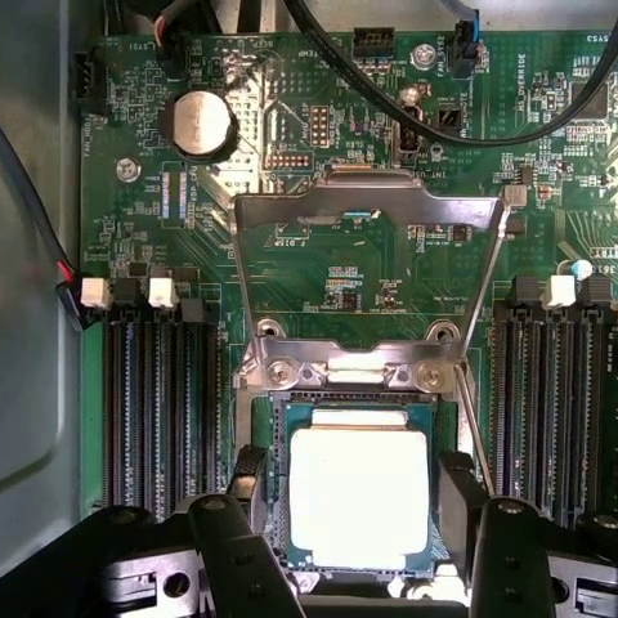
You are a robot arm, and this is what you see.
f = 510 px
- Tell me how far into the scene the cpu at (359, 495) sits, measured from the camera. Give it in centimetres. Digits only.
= 15.4
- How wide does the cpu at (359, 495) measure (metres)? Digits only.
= 0.043
